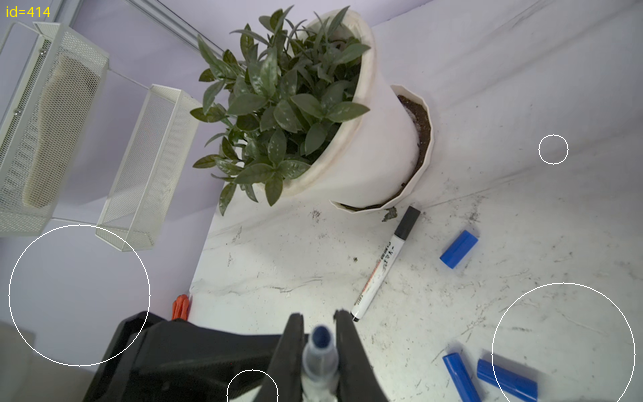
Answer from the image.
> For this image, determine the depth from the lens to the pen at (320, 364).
about 6.5 cm
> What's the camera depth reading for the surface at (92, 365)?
about 55.8 cm
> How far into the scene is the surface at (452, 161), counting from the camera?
about 23.7 cm
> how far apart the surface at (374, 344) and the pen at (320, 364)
about 21.8 cm
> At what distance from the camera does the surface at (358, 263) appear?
about 28.5 cm
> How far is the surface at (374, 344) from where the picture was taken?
about 24.5 cm
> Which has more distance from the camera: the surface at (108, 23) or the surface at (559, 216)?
the surface at (108, 23)
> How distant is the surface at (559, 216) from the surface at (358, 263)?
about 18.6 cm
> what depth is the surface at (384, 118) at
about 19.3 cm
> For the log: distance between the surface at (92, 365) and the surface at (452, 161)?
about 88.4 cm
